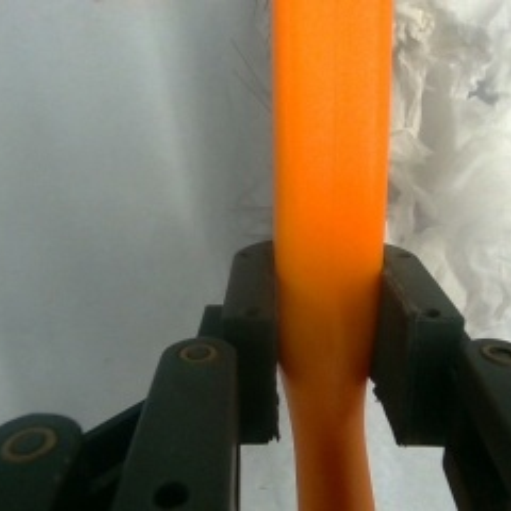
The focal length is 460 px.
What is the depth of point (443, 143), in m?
0.152
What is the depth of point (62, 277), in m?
0.152
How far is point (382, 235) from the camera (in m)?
0.091
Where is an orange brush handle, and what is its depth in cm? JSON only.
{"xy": [333, 33], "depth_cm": 7.9}
